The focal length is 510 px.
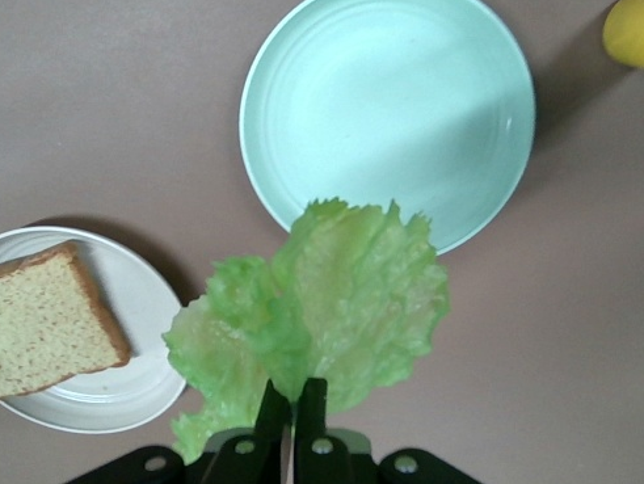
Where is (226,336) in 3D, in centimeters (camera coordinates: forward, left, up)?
(16.6, 3.1, -3.1)

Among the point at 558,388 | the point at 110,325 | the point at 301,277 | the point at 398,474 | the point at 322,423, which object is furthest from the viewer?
the point at 558,388

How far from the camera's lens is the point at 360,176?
37.4cm

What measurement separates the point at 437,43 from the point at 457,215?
0.403 ft

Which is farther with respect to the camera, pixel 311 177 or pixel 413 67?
pixel 311 177

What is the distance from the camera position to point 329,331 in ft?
0.526

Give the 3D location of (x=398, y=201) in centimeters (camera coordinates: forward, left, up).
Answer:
(38.2, -5.7, 3.1)

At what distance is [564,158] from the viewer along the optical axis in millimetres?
369

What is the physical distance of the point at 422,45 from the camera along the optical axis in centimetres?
33.6

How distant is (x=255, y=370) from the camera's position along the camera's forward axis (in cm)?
15.7

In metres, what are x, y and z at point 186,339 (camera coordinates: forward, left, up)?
(0.169, 0.044, -0.032)

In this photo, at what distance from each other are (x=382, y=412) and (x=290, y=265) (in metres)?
0.345

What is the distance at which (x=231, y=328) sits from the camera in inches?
6.56

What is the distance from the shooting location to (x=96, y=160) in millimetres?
382

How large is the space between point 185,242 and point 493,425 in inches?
12.87

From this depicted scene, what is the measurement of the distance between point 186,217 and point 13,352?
0.179 metres

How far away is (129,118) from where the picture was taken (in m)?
0.368

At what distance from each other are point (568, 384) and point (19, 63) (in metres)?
0.514

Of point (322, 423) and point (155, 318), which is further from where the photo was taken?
point (155, 318)

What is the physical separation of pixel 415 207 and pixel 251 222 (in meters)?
0.127

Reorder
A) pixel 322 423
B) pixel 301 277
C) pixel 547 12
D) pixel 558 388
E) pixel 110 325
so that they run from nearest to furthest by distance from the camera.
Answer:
pixel 322 423 → pixel 301 277 → pixel 547 12 → pixel 110 325 → pixel 558 388

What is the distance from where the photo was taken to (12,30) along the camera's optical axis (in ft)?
1.138

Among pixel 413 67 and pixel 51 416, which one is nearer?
pixel 413 67
